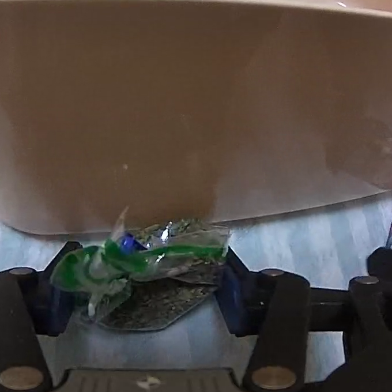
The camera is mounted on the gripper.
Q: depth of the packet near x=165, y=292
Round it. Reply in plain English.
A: In this image, the depth of the packet near x=165, y=292 is roughly 14 centimetres.
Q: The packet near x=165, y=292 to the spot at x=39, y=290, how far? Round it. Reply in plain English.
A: Measured in 3D, the distance from the packet near x=165, y=292 to the spot at x=39, y=290 is 5 centimetres.
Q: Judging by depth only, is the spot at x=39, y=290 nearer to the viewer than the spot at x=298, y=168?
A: yes
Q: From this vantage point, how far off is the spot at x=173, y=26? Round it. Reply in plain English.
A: The range from the camera to the spot at x=173, y=26 is 8 centimetres.
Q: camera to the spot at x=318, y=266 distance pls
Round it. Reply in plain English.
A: The depth of the spot at x=318, y=266 is 18 centimetres.
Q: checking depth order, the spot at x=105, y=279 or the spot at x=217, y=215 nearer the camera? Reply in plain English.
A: Out of the spot at x=105, y=279 and the spot at x=217, y=215, closest to the camera is the spot at x=105, y=279.
